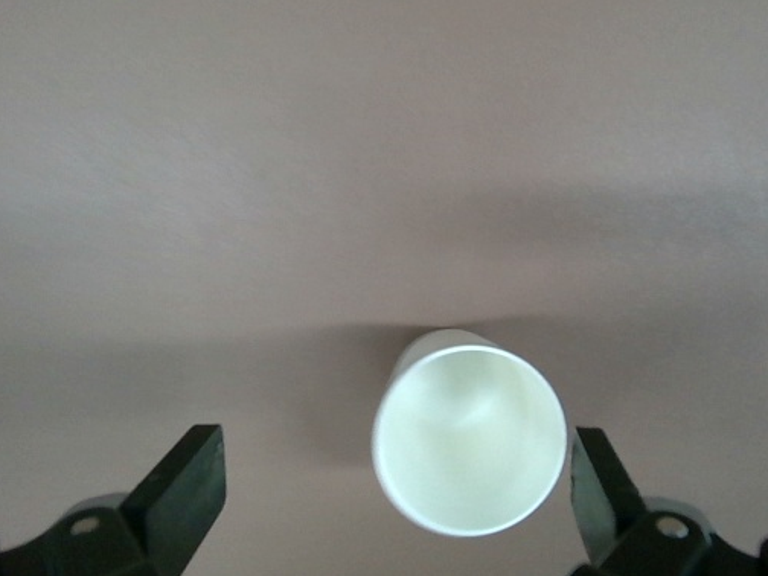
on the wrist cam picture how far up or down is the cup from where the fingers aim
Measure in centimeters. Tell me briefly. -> I'd say 5.2 cm down.
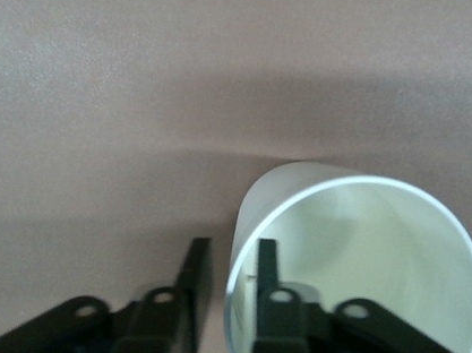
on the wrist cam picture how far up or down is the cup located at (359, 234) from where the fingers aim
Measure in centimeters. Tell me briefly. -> I'd say 0.4 cm up.
